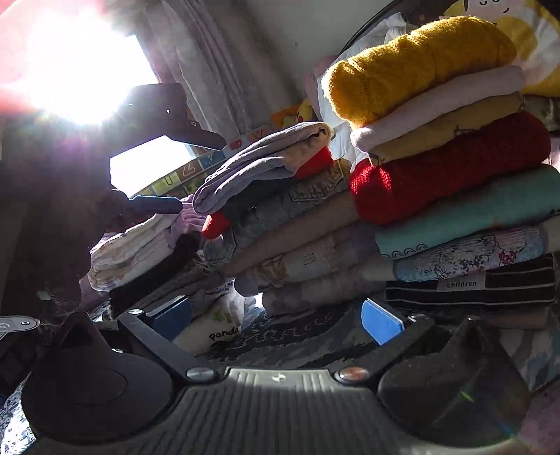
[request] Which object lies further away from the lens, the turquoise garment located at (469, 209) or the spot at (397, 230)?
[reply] the spot at (397, 230)
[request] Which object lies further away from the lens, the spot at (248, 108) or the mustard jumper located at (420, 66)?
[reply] the spot at (248, 108)
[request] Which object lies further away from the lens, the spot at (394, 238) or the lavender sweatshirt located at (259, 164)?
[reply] the lavender sweatshirt located at (259, 164)
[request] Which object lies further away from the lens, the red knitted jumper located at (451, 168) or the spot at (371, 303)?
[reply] the red knitted jumper located at (451, 168)
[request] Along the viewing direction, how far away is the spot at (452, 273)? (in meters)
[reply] approx. 0.177 meters
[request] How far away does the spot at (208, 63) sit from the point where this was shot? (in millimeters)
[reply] approx. 1408 millimeters
